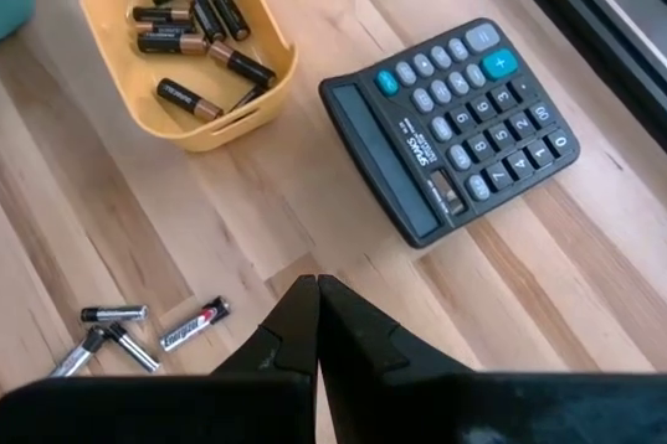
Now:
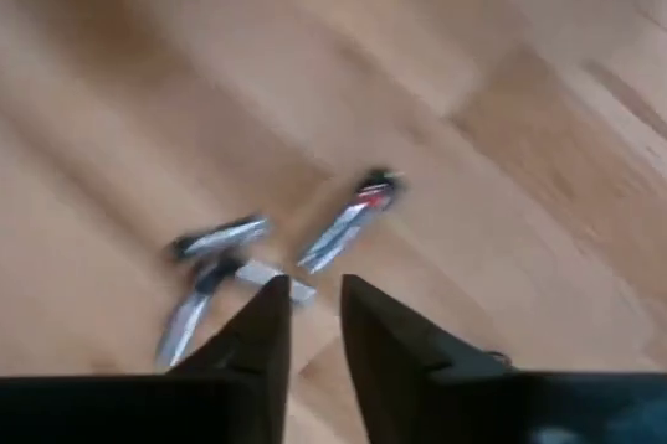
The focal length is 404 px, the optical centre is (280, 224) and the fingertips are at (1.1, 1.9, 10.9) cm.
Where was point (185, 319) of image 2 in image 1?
[73, 362]
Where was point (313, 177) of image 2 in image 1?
[181, 293]
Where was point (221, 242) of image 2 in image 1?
[113, 317]
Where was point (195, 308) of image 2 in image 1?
[81, 356]
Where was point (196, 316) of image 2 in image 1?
[80, 363]
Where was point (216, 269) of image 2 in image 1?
[104, 334]
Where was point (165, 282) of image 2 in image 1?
[68, 334]
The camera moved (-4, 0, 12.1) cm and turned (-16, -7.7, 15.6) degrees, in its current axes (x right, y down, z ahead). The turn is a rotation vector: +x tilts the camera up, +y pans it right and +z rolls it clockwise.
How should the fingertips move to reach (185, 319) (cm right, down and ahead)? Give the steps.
Same point in image 1: (73, 362)
Lens distortion: too large to triangulate
Estimated depth ≈ 18.2 cm
Right of the camera = (x - centre x) * depth / focal length = (185 - 280) * 18.2 / 404 = -4.3 cm
Down from the camera = (y - centre y) * depth / focal length = (319 - 224) * 18.2 / 404 = 4.3 cm
Offset = (right, down, depth) - fingertips = (-4.3, 4.3, 18.2) - (1.1, 1.9, 10.9) = (-5.4, 2.4, 7.3) cm
Would the fingertips close on that exact spot? no
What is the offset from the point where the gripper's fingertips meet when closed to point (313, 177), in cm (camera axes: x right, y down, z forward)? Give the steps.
Same point in image 1: (181, 293)
Lens distortion: small
Without the rotation = (181, 293) rotated by (16, 7.7, -15.6) degrees = (244, 196)
Shift in x = 244 - 313 = -69 px
Pixels from centre = 244 - 280 = -36 px
Depth = (focal length * move right - pixels from centre * move ahead) / shift = (404 * (-4) - (-36) * 12.1) / (-69) = (-1616 - (-435.6)) / (-69) = -1180.4 / (-69) = 17.1 cm
Right of the camera = (x - centre x) * depth / focal length = (313 - 280) * 17.1 / 404 = 1.4 cm
Down from the camera = (y - centre y) * depth / focal length = (177 - 224) * 17.1 / 404 = -2.0 cm
Offset = (right, down, depth) - fingertips = (1.4, -2.0, 17.1) - (1.1, 1.9, 10.9) = (0.3, -3.9, 6.2) cm
Would the fingertips close on that exact spot? no
